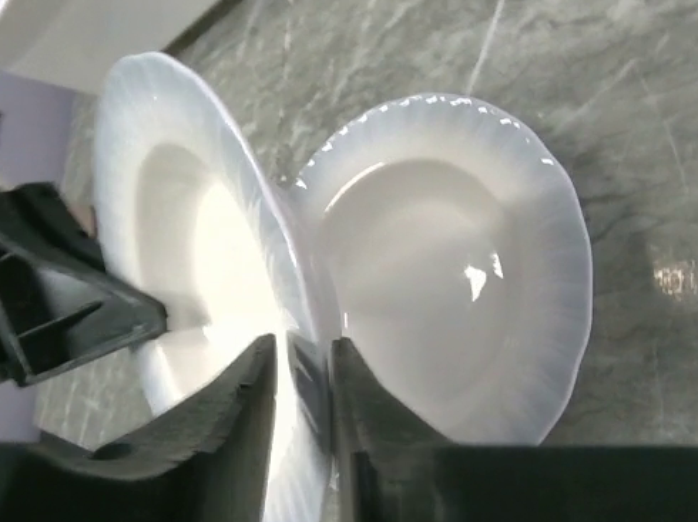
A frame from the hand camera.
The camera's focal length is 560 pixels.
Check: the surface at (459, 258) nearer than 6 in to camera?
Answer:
no
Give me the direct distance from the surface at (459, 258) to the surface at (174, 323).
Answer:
That's roughly 6.0 in.
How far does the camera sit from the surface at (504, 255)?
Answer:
Estimated at 11.4 in.
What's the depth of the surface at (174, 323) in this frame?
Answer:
Around 10.0 in.
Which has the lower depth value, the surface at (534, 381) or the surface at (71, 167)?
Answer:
Going with the surface at (534, 381).
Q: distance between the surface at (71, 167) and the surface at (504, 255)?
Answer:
27.2 in
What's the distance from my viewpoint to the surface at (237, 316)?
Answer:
Estimated at 9.1 in.
